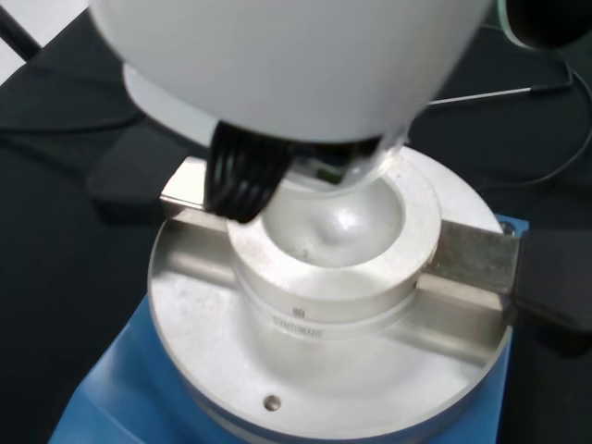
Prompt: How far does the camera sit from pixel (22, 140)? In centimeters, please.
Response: About 41.0 centimeters.

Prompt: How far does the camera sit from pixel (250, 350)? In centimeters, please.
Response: About 19.9 centimeters.

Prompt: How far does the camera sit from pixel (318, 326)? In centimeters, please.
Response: About 19.4 centimeters.

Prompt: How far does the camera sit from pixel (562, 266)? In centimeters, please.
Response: About 18.9 centimeters.

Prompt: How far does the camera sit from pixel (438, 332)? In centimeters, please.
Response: About 20.2 centimeters.

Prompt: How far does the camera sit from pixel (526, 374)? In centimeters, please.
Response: About 28.8 centimeters.

